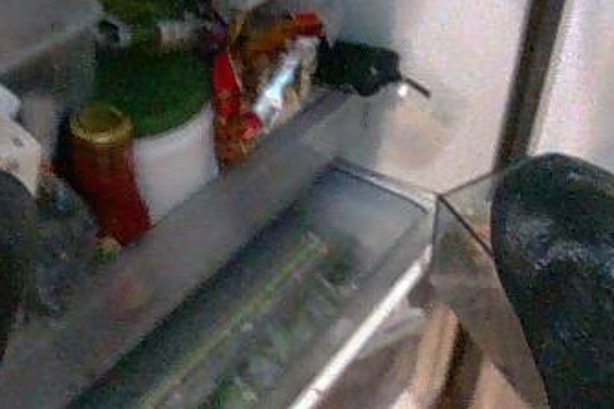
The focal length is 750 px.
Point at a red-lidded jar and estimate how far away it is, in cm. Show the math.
Pixel: (105, 162)
Edges: (89, 106), (114, 239)
Apparent size = sqrt((114 - 89)**2 + (239 - 106)**2) = 135 px
Real size ~ 9.1 cm
Depth = focal length * real size / apparent size = 750 * 9.1 / 135 = 50.6 cm
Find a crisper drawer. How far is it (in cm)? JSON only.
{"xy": [213, 375], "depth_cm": 56.0}
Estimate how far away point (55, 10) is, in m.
0.486
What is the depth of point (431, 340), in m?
0.763
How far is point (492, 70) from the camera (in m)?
0.559
